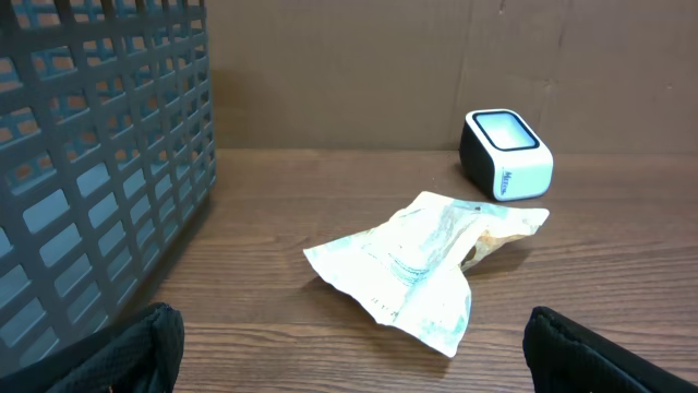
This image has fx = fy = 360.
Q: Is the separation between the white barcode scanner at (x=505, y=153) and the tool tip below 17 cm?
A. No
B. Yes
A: A
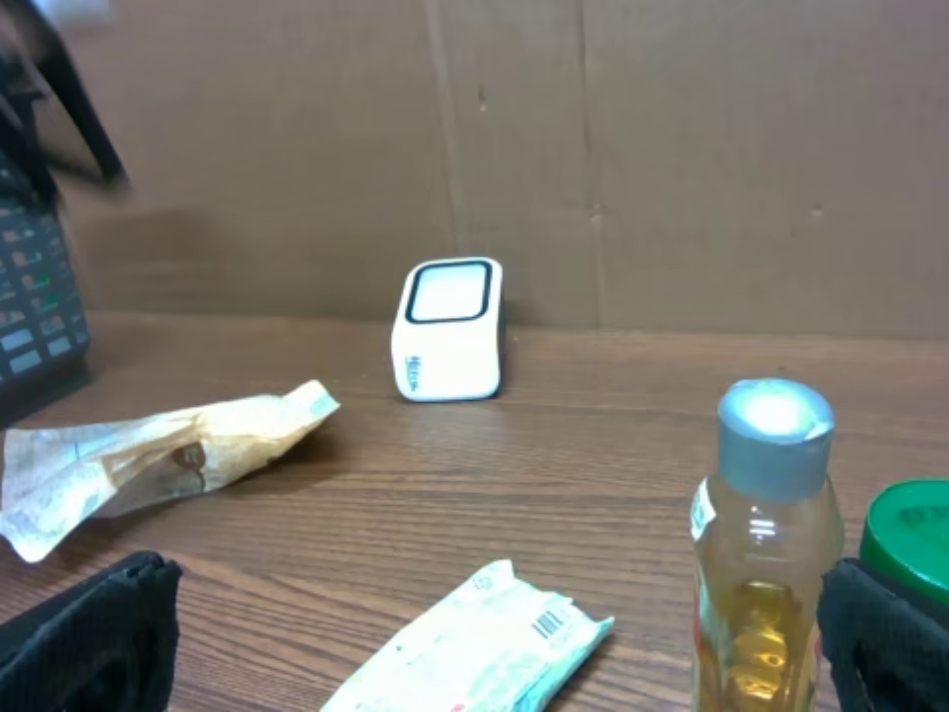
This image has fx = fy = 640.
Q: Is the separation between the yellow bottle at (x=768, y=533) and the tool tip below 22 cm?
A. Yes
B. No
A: A
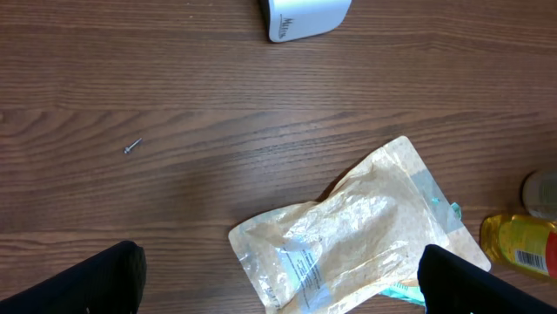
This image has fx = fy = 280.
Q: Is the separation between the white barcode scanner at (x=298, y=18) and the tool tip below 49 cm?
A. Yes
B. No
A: A
